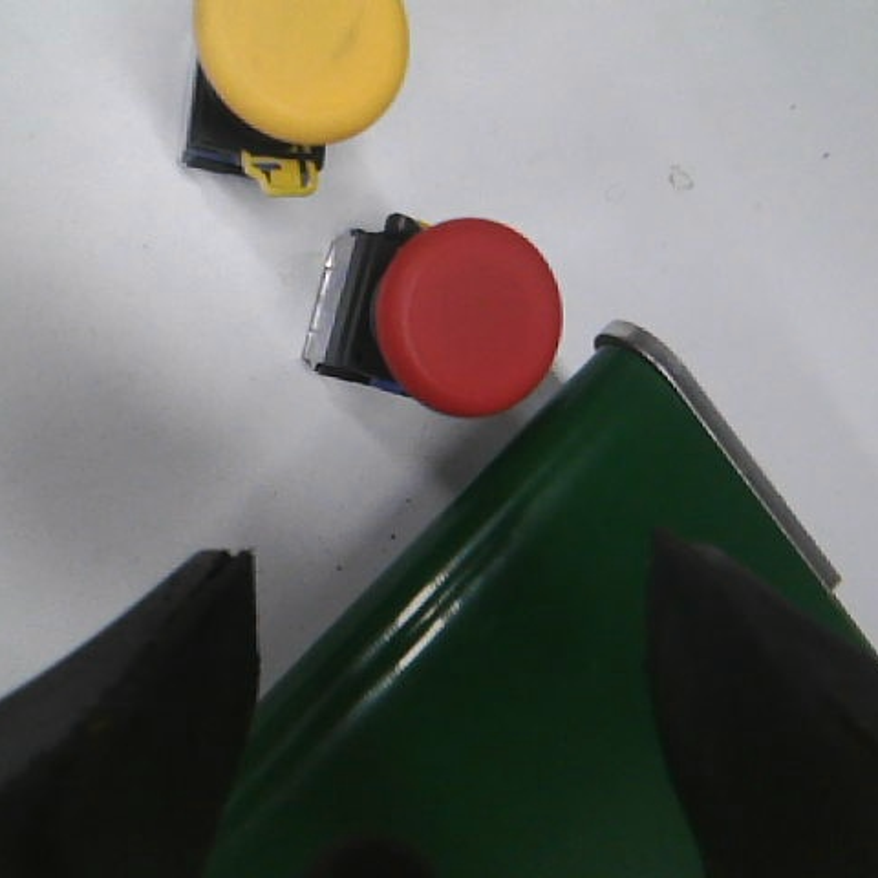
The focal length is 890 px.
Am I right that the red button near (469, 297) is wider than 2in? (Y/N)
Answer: N
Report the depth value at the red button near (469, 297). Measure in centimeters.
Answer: 17cm
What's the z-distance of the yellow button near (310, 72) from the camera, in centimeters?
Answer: 16cm
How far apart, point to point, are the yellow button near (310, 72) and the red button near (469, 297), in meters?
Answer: 0.05m
